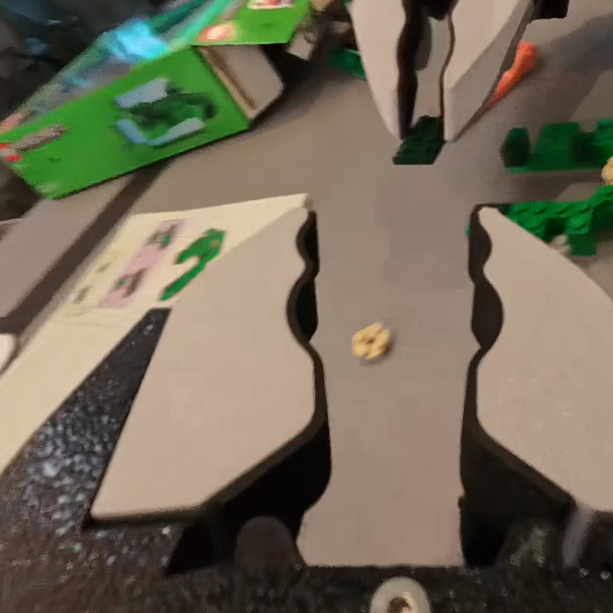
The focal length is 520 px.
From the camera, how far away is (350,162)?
1.018ft

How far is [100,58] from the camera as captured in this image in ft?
1.716

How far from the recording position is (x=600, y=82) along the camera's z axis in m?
0.230

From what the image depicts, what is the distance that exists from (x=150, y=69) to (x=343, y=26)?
0.150 metres

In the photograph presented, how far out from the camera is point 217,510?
2.68 inches

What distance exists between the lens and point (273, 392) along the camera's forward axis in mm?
81

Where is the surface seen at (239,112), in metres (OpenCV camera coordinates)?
(-0.049, -0.155, 0.410)

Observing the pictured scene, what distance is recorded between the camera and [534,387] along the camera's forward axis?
7.5 centimetres

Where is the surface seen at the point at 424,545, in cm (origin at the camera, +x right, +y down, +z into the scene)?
(3.7, 6.9, 15.8)

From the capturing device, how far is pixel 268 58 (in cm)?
42.7

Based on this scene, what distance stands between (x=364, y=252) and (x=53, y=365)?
0.667ft

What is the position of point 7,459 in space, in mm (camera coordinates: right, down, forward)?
(-146, 74, 304)

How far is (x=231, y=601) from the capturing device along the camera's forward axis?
0.056m

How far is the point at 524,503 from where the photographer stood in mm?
68
